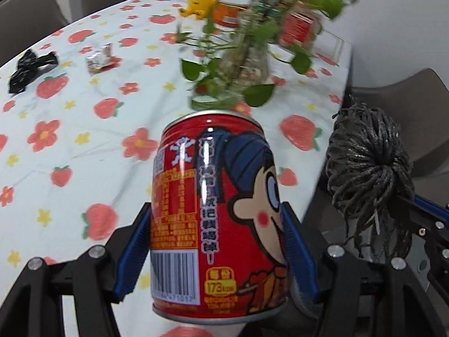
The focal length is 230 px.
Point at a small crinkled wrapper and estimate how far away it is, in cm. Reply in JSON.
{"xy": [102, 60], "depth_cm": 39.3}
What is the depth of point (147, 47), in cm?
47.4
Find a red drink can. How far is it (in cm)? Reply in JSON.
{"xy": [215, 217], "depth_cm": 8.4}
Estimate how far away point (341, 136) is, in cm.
14.5
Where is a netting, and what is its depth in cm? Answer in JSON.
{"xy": [370, 168], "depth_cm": 12.5}
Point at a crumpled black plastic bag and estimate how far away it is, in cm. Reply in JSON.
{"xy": [29, 71], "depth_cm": 35.1}
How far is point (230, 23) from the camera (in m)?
0.578
